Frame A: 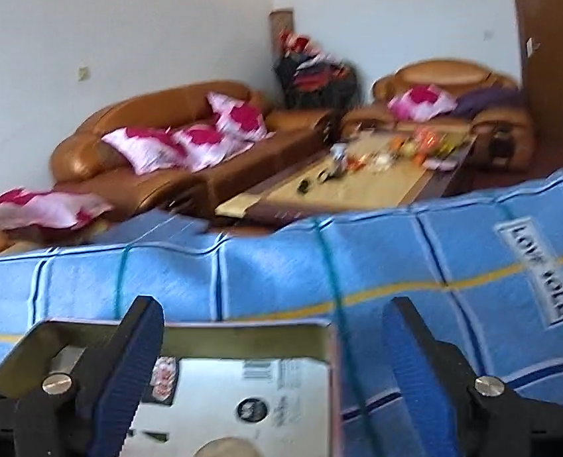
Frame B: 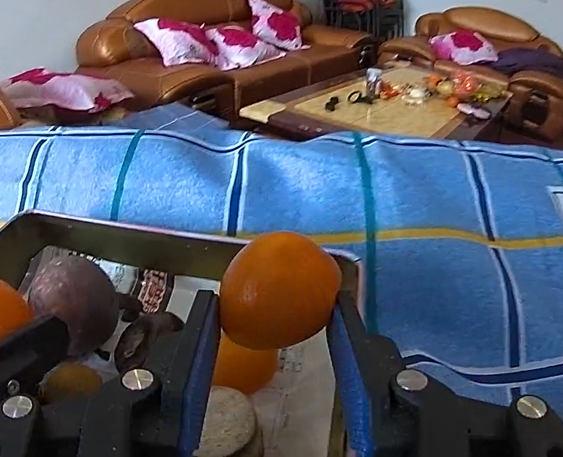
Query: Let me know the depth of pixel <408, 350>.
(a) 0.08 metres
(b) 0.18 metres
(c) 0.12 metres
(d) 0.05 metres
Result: (b) 0.18 metres
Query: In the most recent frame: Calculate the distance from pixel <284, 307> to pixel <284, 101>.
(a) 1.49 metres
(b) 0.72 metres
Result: (a) 1.49 metres
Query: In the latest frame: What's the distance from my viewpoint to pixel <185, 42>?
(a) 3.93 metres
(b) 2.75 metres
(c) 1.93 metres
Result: (c) 1.93 metres
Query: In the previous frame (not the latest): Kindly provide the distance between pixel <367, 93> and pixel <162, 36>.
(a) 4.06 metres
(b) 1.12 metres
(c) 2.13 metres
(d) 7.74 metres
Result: (c) 2.13 metres
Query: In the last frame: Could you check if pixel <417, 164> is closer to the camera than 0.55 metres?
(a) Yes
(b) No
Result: (a) Yes
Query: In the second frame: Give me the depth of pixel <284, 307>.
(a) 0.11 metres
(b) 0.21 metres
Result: (a) 0.11 metres
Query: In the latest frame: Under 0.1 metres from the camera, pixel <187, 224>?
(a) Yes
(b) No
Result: (b) No
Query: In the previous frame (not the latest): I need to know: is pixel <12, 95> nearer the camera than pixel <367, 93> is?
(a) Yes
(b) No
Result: (a) Yes
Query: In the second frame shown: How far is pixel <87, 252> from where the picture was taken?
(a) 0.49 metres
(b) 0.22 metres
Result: (b) 0.22 metres
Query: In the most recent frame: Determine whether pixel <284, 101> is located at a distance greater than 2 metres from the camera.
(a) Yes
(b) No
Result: (b) No
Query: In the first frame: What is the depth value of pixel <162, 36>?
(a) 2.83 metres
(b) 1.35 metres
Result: (a) 2.83 metres
